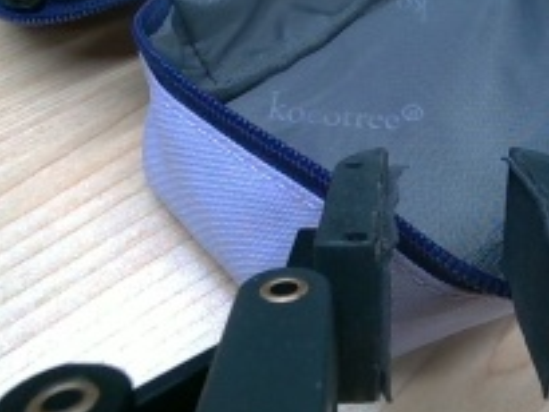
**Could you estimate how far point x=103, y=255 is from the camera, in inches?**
6.3 inches

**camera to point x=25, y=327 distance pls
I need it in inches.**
6.0 inches

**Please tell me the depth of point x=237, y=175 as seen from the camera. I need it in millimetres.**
109 millimetres

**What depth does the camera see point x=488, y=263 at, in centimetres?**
12.7 centimetres

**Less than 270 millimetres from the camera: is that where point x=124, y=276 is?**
yes

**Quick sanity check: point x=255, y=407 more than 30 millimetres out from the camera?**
yes

